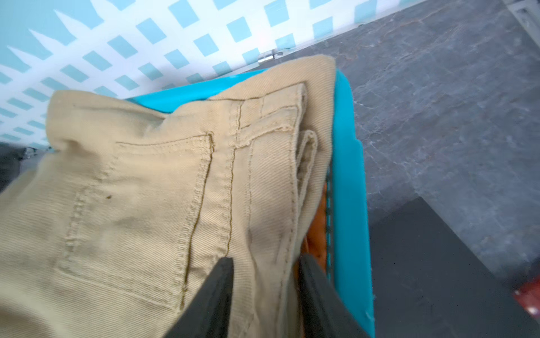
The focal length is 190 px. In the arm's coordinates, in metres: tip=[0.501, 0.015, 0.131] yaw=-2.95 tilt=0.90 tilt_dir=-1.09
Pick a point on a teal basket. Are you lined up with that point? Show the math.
Teal basket: at (349, 259)
Going straight down, the gripper lands at: (304, 261)
Offset right in the image ≈ 0.039 m
Offset up in the image ≈ 0.007 m
Image right, in the arm's axes = (cos(yaw), sin(yaw)) = (cos(-2.95), sin(-2.95)) = (-0.982, -0.190)
Image up, in the arm's axes = (-sin(yaw), cos(yaw)) = (0.190, -0.982)
Move = offset right × image right + offset up × image up = 0.039 × (-0.982, -0.190) + 0.007 × (0.190, -0.982) = (-0.037, -0.014) m
Target = tip + move = (0.501, 0.015) + (-0.037, -0.014) = (0.464, 0.001) m
Length of the move = √((-0.037)² + (-0.014)²) = 0.040 m
Lined up (within 0.02 m)? 0.040 ≥ 0.02, so no
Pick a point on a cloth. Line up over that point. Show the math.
Cloth: at (156, 193)
Going straight down, the gripper lands at: (304, 261)
Offset right in the image ≈ -0.110 m
Offset up in the image ≈ 0.052 m
Image right, in the arm's axes = (cos(yaw), sin(yaw)) = (cos(-2.95), sin(-2.95)) = (-0.982, -0.190)
Image up, in the arm's axes = (-sin(yaw), cos(yaw)) = (0.190, -0.982)
Move = offset right × image right + offset up × image up = -0.110 × (-0.982, -0.190) + 0.052 × (0.190, -0.982) = (0.118, -0.030) m
Target = tip + move = (0.501, 0.015) + (0.118, -0.030) = (0.619, -0.015) m
Length of the move = √(0.118² + (-0.030)²) = 0.122 m
Lined up before moving (within 0.02 m)? 0.122 ≥ 0.02, so no
